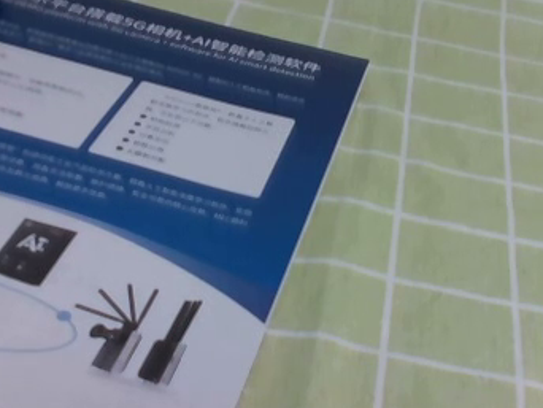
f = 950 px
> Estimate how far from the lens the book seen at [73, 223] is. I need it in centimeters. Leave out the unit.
35.7
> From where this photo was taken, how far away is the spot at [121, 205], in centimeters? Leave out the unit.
36.8
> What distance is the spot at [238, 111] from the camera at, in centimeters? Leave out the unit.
43.2
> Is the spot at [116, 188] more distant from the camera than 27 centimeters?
yes
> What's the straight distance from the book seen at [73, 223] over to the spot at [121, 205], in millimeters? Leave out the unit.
20
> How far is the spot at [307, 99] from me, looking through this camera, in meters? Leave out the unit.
0.449
